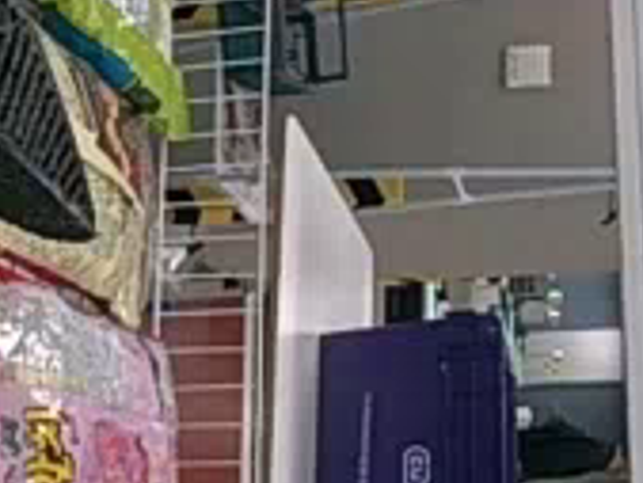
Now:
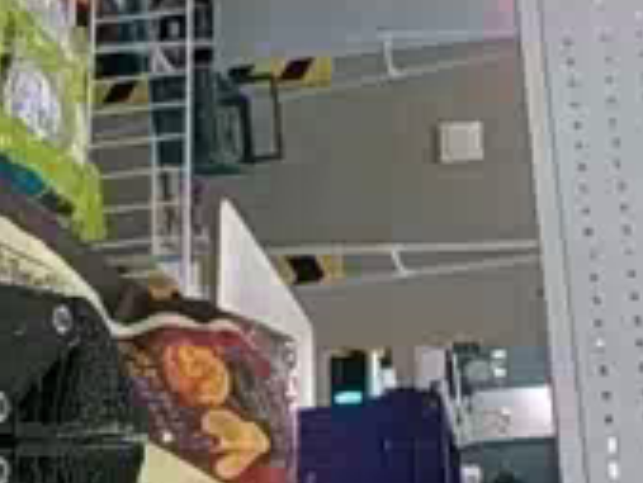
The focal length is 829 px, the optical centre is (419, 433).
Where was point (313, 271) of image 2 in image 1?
[374, 195]
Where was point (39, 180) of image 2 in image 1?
[128, 69]
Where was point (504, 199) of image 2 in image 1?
[569, 127]
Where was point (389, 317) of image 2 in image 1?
[449, 245]
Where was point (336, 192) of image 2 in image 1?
[400, 115]
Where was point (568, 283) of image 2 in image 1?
out of view
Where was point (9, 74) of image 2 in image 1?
out of view
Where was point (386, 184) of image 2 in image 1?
[450, 108]
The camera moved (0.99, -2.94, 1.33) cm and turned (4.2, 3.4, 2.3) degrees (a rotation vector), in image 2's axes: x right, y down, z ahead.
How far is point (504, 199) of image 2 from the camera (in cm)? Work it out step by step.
In image 1: (569, 127)
Lens distortion: small
With the camera's turn undone = (569, 127) rotated by (-4.2, -3.4, -2.3) degrees = (505, 192)
Shift in y = 192 - 199 = -7 px, too small to triangulate
Depth by eye: about 237.2 cm
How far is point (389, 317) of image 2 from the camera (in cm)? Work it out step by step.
In image 1: (449, 245)
Lens distortion: small
With the camera's turn undone = (449, 245) rotated by (-4.2, -3.4, -2.3) degrees = (393, 308)
Shift in y = 308 - 317 = -9 px, too small to triangulate
Depth by eye: about 287.9 cm
